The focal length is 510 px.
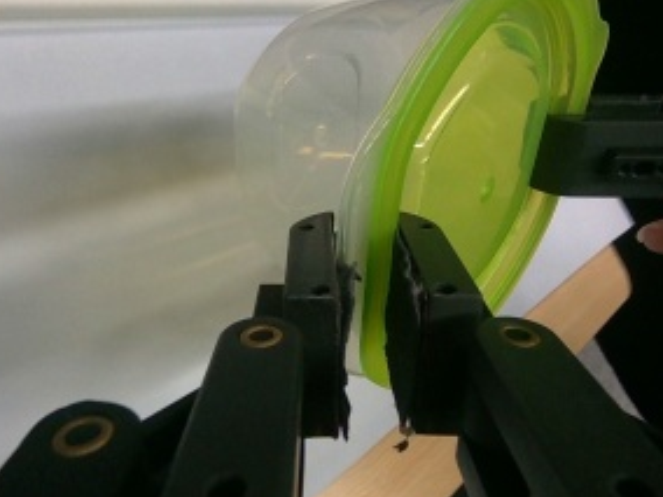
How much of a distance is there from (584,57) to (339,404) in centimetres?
12.9

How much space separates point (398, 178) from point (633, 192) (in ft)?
0.310

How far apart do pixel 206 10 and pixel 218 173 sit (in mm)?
89

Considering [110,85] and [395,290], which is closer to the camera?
[395,290]

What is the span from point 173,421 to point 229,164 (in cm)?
18.5

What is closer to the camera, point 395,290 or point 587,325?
point 395,290

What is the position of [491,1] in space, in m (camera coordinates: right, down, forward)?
(0.032, -0.049, 0.100)

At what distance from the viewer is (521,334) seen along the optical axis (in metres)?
0.075

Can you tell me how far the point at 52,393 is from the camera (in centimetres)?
16.2

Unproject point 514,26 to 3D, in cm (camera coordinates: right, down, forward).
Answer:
(4.8, -5.9, 13.4)

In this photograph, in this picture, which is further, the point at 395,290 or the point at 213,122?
the point at 213,122

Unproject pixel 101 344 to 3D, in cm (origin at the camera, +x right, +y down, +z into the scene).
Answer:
(-8.1, 3.4, 17.6)

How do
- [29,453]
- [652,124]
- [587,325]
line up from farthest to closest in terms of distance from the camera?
[587,325], [652,124], [29,453]

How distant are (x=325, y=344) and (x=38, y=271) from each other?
0.452 feet

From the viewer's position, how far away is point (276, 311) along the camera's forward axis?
3.44 inches

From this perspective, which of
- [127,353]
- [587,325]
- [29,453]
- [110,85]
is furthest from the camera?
[587,325]

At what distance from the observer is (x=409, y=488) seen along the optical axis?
0.255 meters

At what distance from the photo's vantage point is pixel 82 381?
16.9cm

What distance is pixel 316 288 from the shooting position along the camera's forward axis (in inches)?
3.21

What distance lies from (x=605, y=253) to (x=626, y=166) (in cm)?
34.7

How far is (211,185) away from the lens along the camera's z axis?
0.227m

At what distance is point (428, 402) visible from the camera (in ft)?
0.271

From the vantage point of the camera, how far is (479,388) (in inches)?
2.80
